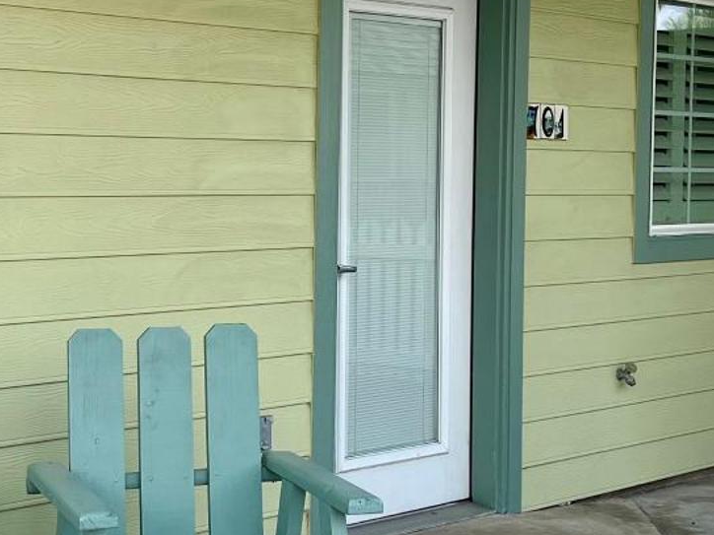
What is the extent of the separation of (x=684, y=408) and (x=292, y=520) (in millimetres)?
3212

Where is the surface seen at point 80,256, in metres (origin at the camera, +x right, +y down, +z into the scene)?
(-0.72, -0.03, 4.05)

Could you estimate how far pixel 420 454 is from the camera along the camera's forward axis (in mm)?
5348

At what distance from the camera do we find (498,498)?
5472mm

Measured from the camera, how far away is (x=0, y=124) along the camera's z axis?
12.6ft

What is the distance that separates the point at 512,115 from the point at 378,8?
0.63m

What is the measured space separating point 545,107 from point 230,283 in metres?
1.58

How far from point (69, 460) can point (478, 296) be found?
2.21 metres

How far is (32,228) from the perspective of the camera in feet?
12.9

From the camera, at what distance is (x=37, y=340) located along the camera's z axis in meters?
3.96

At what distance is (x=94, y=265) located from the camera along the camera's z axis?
13.4 ft

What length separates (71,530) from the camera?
329cm

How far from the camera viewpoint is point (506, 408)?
5.44 meters

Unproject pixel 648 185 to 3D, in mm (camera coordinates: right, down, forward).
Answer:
(1089, -305, 6066)

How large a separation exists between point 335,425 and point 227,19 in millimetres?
1330

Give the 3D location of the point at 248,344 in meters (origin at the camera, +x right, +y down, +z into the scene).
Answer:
(-0.25, 0.18, 3.61)

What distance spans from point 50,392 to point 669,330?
3.00 meters

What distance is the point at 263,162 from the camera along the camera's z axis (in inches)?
180
